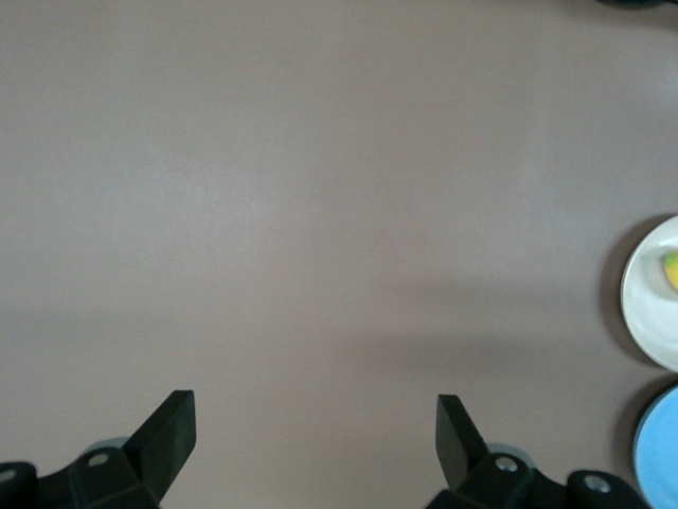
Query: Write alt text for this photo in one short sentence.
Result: A robot gripper's black fingers over a mostly bare, pale surface, with a white dish and a round blue object partly visible at the right edge.
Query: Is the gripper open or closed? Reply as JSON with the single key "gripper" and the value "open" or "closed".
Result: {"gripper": "open"}
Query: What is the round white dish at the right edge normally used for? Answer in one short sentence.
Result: It is normally used for holding or serving food.
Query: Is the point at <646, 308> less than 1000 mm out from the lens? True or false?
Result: true
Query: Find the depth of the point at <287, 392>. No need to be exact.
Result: approx. 499 mm
